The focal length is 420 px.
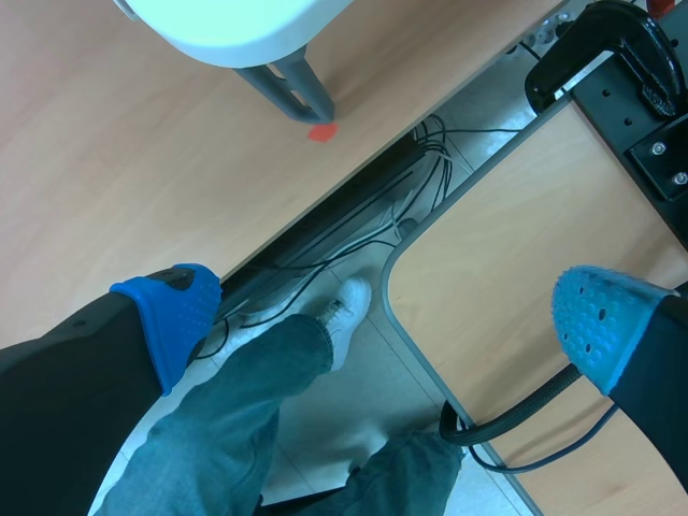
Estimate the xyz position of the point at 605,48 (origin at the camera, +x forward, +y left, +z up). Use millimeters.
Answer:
(353, -218, 184)

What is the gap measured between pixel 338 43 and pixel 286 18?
237 millimetres

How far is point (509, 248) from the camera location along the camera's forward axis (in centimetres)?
38.3

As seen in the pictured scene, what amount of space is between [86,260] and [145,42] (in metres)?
0.247

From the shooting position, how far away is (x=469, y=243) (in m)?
0.388

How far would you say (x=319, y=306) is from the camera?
123.5 cm

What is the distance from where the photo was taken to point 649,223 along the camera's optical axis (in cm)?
36.2

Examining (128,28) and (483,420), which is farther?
(128,28)

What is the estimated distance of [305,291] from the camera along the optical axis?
48.77 inches

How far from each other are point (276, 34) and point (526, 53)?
1.030 meters

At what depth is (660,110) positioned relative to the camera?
337 mm

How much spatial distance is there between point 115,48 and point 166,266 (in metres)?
0.237

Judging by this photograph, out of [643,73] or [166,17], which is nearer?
[166,17]

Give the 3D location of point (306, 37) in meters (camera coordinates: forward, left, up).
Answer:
(0.203, 0.020, 0.111)

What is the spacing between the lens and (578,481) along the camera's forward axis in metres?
0.390

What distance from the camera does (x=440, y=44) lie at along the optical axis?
386mm

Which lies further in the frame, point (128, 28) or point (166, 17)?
point (128, 28)

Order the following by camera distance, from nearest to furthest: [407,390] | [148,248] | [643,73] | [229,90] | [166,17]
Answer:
[166,17], [643,73], [229,90], [148,248], [407,390]

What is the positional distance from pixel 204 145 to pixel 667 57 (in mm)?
410

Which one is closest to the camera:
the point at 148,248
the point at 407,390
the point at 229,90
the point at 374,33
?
the point at 374,33

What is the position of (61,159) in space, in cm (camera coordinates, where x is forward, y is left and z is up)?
(46.7, 31.9, 12.0)

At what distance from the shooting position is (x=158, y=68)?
0.439 m

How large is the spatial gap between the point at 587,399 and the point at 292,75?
367mm
